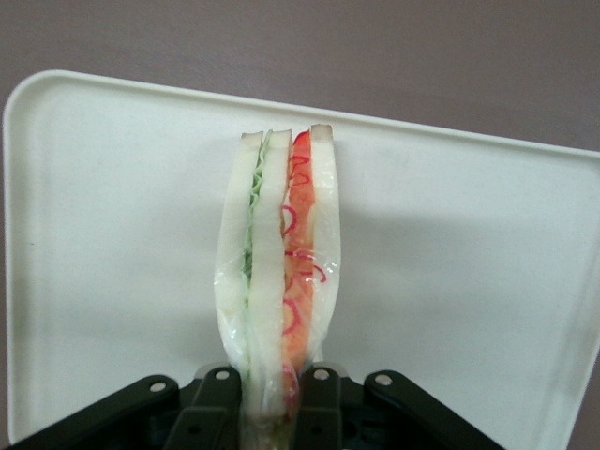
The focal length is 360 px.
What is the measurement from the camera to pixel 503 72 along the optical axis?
21.4 centimetres

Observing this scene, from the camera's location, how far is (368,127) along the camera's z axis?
0.716 feet

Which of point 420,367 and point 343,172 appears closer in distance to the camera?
point 343,172

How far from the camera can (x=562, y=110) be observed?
0.219m

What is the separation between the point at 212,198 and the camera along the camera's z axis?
22.5cm

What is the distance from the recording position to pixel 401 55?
212 mm

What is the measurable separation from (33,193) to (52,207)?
1.4 cm

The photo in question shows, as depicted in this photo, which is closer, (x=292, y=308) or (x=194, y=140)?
(x=292, y=308)

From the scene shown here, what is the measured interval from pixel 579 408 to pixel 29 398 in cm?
38.4

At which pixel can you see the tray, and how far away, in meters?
[112, 234], 0.228 meters

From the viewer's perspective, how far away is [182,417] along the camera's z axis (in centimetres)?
9.0

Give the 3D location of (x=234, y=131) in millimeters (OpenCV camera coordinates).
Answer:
(-41, -59, 217)

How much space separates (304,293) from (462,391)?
0.626ft

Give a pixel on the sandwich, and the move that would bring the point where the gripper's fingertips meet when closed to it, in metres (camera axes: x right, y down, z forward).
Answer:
[277,292], offset (0.004, -0.031, -0.036)

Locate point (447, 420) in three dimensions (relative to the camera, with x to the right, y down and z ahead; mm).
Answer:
(38, 50, 95)

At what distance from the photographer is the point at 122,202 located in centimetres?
22.4

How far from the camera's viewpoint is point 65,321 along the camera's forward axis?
0.239m

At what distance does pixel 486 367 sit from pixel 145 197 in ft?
0.833
